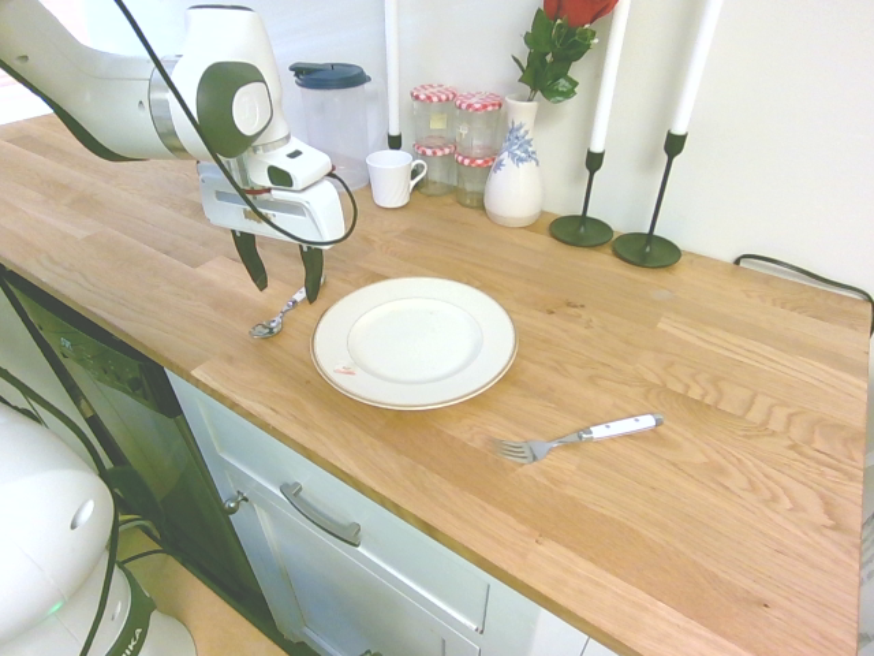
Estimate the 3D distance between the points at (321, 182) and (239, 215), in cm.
12.9
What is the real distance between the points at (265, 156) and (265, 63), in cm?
9.3
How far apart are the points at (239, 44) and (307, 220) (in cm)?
19.0
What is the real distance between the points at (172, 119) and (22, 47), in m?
0.110
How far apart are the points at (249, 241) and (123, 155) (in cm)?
20.3
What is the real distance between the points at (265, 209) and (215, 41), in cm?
19.6
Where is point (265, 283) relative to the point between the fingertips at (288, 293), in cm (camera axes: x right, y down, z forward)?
-3.6, -1.4, 1.1
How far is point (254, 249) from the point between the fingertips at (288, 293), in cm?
7.4
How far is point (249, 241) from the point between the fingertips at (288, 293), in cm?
8.7
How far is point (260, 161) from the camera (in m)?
0.588
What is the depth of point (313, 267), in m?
0.688
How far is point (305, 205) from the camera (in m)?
0.617
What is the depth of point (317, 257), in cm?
68.8
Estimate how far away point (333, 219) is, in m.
0.633
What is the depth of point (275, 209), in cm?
64.6
